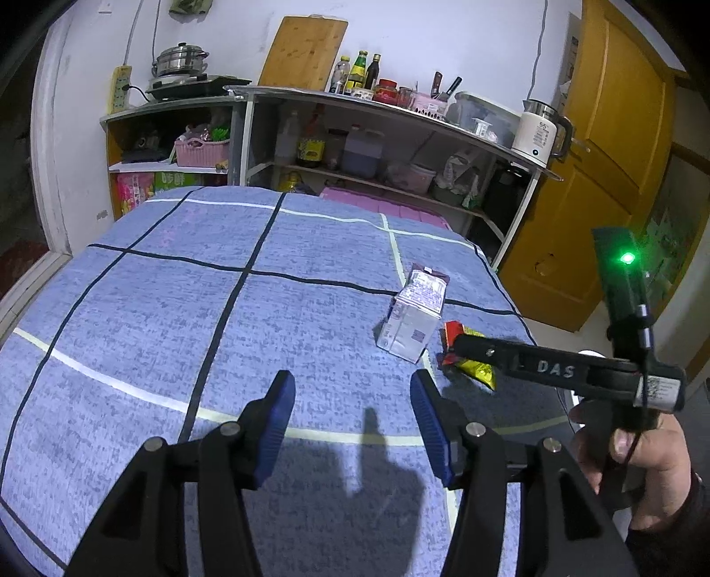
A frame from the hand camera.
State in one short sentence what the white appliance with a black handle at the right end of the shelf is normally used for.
It is normally used for boiling water.
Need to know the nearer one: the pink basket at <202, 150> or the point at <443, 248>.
The point at <443, 248>.
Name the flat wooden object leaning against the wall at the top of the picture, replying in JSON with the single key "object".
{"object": "cutting board"}
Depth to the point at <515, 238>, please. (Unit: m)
Around 1.024 m.
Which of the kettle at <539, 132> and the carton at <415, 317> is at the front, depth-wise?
The carton.
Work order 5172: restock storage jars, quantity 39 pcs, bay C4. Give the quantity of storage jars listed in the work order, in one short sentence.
The work order lists 39 pcs of storage jars.
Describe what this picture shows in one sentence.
A black gripper faces a blue surface marked with dark and pale lines, where a small box and a red and yellow packet lie, while a hand holds a black device with a green light and kitchen shelves stand behind.
